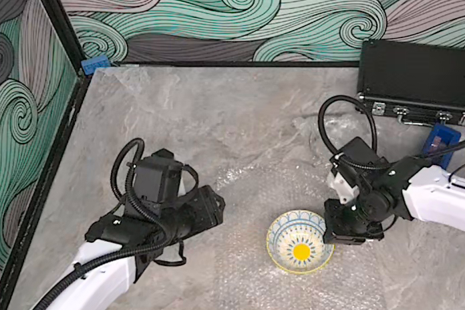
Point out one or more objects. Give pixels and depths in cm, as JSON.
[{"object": "blue corner clip", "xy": [89, 66], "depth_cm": 124.4}, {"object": "black hard case", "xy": [418, 79], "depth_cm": 115.8}]
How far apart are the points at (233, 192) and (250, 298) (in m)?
0.219
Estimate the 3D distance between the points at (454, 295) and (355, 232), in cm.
23.9
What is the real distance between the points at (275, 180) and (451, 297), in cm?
39.8
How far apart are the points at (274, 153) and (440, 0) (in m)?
0.532
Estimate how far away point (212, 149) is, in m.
1.088
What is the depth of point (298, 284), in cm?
87.9
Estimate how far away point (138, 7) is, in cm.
115.8
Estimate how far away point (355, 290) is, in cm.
86.6
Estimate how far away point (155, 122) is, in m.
1.126
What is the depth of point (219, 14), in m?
1.177
